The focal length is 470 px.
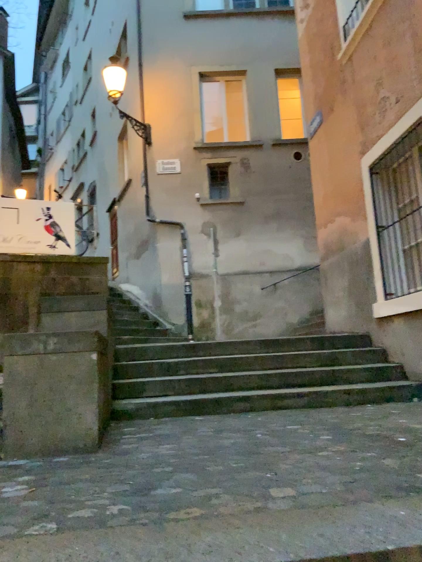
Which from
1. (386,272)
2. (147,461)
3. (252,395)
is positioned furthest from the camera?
(386,272)

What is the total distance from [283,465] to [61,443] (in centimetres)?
122

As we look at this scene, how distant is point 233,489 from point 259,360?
303cm

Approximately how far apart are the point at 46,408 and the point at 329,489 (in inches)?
62.3

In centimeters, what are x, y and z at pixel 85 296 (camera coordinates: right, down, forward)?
(-103, 18, 387)

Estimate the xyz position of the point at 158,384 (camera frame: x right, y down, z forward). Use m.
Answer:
(-0.47, 1.00, 4.26)

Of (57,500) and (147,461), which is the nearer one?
(57,500)

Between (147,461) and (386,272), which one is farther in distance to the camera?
(386,272)

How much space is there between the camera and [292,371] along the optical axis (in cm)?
439

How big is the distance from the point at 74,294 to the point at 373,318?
3010mm

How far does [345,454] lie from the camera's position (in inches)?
83.1

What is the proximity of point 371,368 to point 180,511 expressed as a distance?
339 centimetres

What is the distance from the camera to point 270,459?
2.09 meters

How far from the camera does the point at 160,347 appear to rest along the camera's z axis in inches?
192

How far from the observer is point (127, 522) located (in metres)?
1.39

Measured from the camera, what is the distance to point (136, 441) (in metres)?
2.72

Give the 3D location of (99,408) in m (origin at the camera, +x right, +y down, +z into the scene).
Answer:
(-0.61, 0.74, 2.58)

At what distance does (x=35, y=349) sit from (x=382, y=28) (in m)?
4.36

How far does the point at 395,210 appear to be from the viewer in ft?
15.3

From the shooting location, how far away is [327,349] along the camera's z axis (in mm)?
4781

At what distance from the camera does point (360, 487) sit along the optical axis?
160 cm

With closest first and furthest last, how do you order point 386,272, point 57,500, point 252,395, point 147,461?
point 57,500 < point 147,461 < point 252,395 < point 386,272
